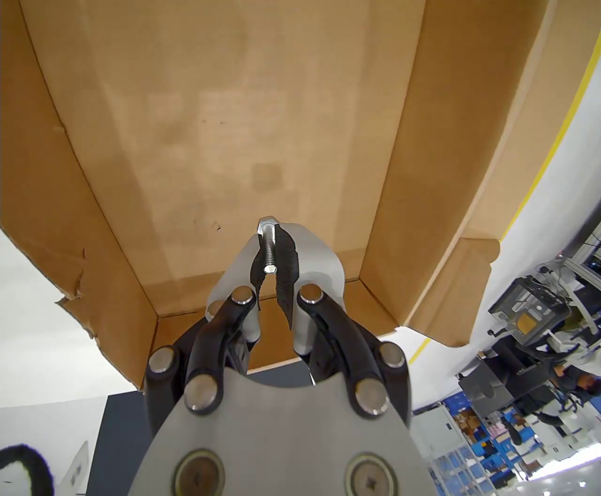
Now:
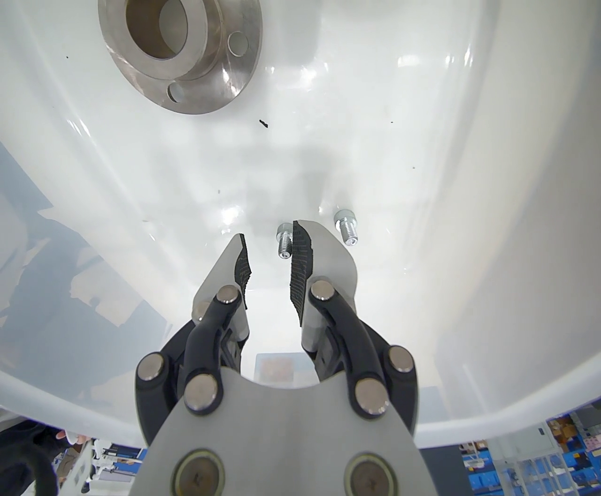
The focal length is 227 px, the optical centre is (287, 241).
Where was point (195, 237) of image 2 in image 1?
out of view
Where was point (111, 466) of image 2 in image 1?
out of view
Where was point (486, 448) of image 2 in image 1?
hidden
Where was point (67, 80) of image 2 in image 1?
out of view
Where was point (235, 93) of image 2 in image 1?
out of view
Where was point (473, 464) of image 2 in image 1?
hidden
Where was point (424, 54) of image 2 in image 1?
out of view
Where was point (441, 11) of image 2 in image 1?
out of view
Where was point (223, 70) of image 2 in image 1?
out of view
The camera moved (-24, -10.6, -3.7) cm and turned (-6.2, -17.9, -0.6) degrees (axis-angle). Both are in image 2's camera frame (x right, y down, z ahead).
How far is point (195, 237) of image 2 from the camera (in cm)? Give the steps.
In image 1: out of view, so can't triangulate
Depth: about 14.8 cm
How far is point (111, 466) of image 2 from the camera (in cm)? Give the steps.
In image 1: out of view, so can't triangulate
Depth: about 410.5 cm
